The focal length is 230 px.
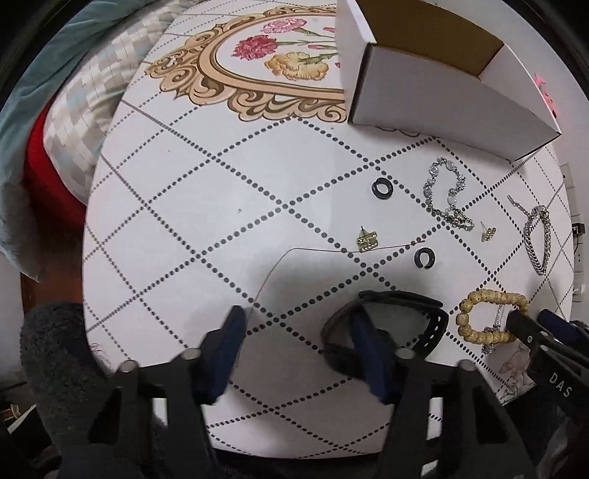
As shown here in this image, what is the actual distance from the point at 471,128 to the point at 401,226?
0.324 ft

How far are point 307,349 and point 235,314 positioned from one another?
49 millimetres

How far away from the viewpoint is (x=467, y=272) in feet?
0.413

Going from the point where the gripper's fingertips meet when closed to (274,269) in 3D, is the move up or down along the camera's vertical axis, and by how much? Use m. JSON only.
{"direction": "up", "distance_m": 0.023}

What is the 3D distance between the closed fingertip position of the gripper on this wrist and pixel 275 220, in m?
0.054

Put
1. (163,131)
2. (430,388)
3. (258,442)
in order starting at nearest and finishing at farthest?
(430,388), (258,442), (163,131)

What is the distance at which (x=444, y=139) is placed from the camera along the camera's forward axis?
13.3 cm

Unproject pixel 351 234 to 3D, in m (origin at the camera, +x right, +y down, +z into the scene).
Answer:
(0.032, -0.010, 0.131)

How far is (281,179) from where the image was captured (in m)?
0.136

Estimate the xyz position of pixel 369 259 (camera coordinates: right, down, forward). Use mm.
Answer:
(43, 5, 130)

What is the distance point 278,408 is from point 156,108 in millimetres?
264

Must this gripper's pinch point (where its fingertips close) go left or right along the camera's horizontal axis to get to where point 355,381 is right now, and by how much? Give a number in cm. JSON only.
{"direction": "right", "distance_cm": 3.8}

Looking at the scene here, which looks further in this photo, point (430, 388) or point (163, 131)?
point (163, 131)

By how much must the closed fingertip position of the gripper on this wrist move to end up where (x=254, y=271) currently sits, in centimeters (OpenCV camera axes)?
(-2.5, -2.2, 0.2)

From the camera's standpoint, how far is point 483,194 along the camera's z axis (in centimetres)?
12.9

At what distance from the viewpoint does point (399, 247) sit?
13.0 cm

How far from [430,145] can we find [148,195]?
0.214 metres

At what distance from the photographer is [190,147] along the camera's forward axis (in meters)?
0.141

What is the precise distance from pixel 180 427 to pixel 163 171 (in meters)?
0.161

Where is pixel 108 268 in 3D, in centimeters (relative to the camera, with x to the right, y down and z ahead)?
(-15.5, 1.5, 13.7)

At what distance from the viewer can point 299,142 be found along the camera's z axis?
0.137 m

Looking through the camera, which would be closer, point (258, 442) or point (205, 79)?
point (258, 442)

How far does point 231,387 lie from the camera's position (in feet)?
0.419

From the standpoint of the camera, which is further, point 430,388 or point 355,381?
point 355,381

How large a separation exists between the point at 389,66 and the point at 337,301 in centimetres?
13.5

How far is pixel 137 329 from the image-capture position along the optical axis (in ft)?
0.436

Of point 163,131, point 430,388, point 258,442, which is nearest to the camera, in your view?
point 430,388
